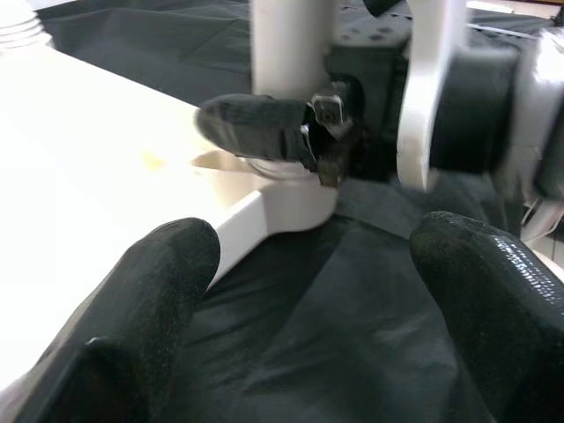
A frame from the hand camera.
The camera's distance to the surface at (287, 296) is greater than its distance to the surface at (434, 144) by 42 millimetres.
The range from the camera to the surface at (71, 47) is 333 millimetres.
The surface at (497, 73) lies at roughly 107 millimetres from the camera.
The camera's distance to the surface at (214, 70) comes out to 311 millimetres.
From the lens, the surface at (200, 64) is about 320 millimetres away.
The 3D distance between the surface at (214, 70) and the surface at (484, 65) comes to 249 millimetres.
Relative to the camera, the surface at (484, 65) sits at a depth of 109 millimetres.
